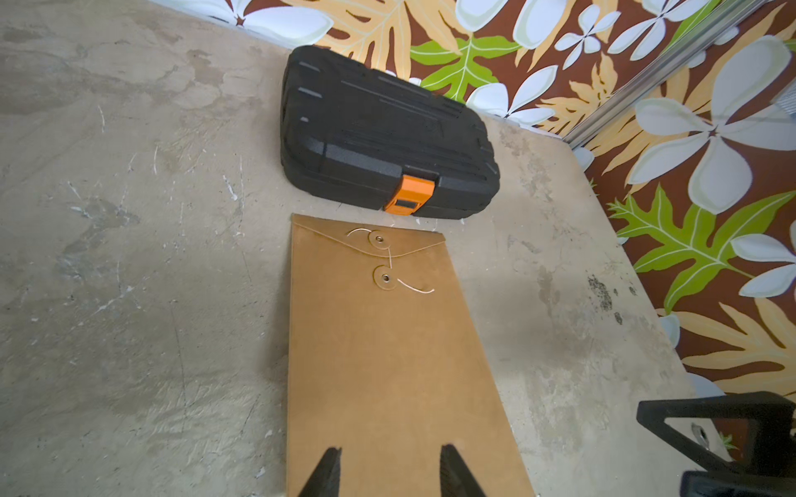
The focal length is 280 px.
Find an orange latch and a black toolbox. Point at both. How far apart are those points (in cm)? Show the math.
Orange latch: pixel (416, 190), depth ≈ 27.3 cm
Black toolbox: pixel (382, 143), depth ≈ 25.6 cm
Gap across the image ≈ 4.9 cm
Depth gap = 27.3 - 25.6 = 1.7 cm
Distance = sqrt(gap across the image^2 + depth gap^2) = sqrt(4.9^2 + 1.7^2) = 5.2 cm
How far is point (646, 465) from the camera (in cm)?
33.0
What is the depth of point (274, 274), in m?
0.230
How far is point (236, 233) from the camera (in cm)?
22.9
